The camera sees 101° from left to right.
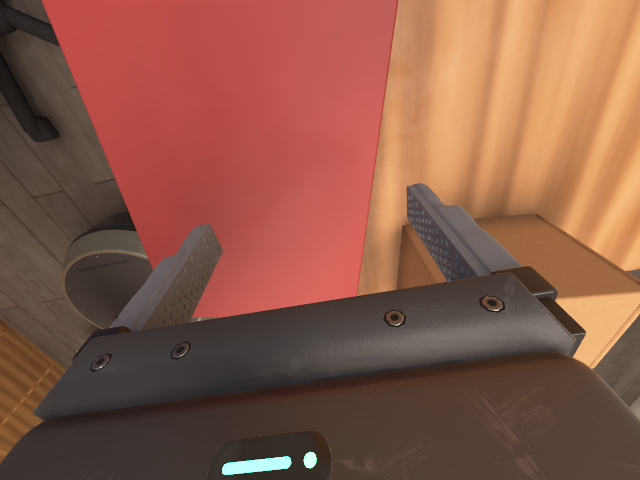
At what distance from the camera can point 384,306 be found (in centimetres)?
6.2

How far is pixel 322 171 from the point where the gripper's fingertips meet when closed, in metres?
0.086

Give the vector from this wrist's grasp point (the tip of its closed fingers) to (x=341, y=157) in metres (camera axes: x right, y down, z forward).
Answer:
(0.024, -0.056, 0.066)

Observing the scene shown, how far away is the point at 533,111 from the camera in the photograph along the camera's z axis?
23.0 centimetres

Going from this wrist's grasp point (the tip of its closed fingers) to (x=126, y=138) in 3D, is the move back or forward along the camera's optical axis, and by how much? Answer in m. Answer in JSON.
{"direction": "forward", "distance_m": 0.054}

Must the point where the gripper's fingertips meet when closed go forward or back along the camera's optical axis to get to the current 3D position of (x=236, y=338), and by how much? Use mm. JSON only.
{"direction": "back", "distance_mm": 90}

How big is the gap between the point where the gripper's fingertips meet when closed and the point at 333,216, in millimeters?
98

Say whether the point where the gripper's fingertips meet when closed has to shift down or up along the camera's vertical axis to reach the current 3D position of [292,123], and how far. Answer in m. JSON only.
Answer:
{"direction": "up", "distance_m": 0.078}

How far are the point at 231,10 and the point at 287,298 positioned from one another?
0.253 m

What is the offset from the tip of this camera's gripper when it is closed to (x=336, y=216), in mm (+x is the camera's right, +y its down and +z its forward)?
(22, -11, 96)

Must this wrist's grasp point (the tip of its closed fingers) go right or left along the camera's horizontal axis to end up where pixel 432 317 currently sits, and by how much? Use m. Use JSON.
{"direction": "right", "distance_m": 0.031}

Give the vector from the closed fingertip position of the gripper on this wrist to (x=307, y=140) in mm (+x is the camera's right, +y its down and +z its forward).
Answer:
(-4, -67, 58)

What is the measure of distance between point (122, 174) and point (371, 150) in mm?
207

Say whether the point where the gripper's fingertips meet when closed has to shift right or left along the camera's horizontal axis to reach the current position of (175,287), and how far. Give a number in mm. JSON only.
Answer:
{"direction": "left", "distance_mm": 54}

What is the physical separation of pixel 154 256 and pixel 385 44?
273mm

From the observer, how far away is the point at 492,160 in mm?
253

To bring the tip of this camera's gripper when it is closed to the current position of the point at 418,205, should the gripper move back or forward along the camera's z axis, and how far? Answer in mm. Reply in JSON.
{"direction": "back", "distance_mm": 25}

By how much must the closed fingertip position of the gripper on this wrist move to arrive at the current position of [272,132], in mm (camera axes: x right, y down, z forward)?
(-31, -72, 54)

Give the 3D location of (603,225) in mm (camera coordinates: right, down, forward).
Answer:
(318, -16, 297)

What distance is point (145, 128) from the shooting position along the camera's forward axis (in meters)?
0.202
